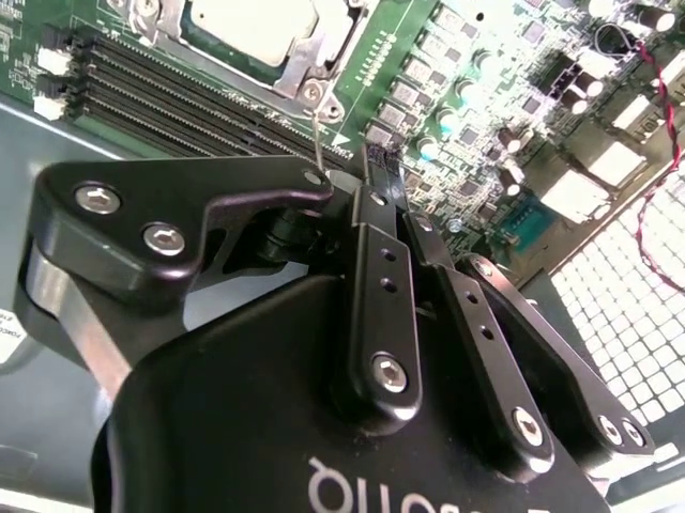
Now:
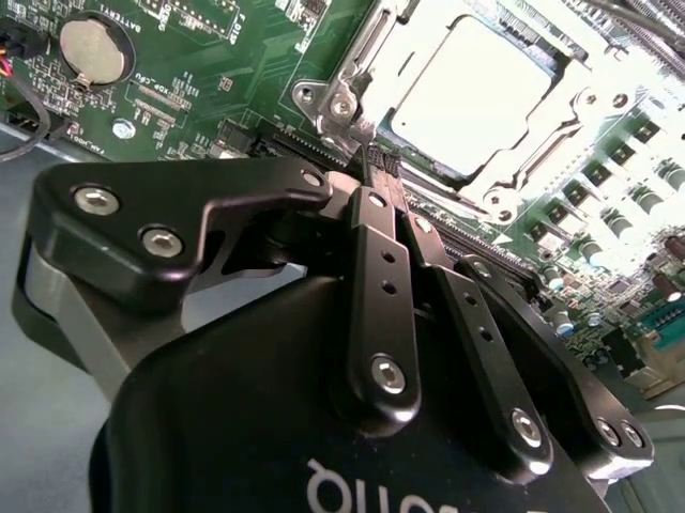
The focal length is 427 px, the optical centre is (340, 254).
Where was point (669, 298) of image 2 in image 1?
[510, 192]
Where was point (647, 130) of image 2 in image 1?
[437, 11]
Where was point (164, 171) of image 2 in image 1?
on the gripper
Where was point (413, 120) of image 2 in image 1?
[210, 10]
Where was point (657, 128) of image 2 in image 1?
[443, 7]
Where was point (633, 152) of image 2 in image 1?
[428, 33]
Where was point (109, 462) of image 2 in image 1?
on the gripper
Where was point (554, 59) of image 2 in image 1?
out of view
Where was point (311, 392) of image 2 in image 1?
on the gripper
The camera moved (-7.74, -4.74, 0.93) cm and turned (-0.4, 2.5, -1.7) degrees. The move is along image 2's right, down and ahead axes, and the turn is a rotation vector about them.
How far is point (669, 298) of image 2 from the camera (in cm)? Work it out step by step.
In image 1: (510, 192)
Lens distortion: small
Corrected for the turn = (510, 192) rotated by (0.4, -2.5, 1.7) degrees = (491, 195)
Shift in x = 491 − 669 = -178 px
Pixels from centre = 491 − 340 = 151 px
Depth = (focal length × move right − pixels from centre × move ahead) / shift = (427 × (-7.74) − 151 × 0.93) / (-178) = (-3304.98 − 140.43) / (-178) = -3445.41 / (-178) = 19.4 cm
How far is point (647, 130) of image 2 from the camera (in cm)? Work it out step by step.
In image 1: (437, 11)
Lens distortion: small
Corrected for the turn = (437, 11) rotated by (0.4, -2.5, 1.7) degrees = (425, 12)
Shift in x = 425 − 647 = -222 px
Pixels from centre = 425 − 340 = 85 px
Depth = (focal length × move right − pixels from centre × move ahead) / shift = (427 × (-7.74) − 85 × 0.93) / (-222) = (-3304.98 − 79.05) / (-222) = -3384.03 / (-222) = 15.2 cm
